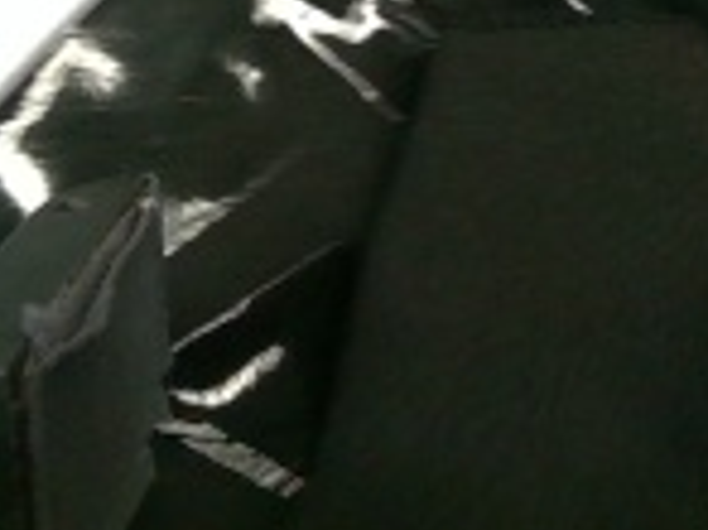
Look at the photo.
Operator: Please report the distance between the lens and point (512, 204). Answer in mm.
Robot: 113 millimetres
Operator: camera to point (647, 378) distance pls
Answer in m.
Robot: 0.102 metres
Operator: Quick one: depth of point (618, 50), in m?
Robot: 0.126 metres
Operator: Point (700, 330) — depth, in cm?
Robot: 10.4 centimetres
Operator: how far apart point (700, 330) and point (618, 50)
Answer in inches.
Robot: 1.6 inches
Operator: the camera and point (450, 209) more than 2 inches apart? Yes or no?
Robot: Yes
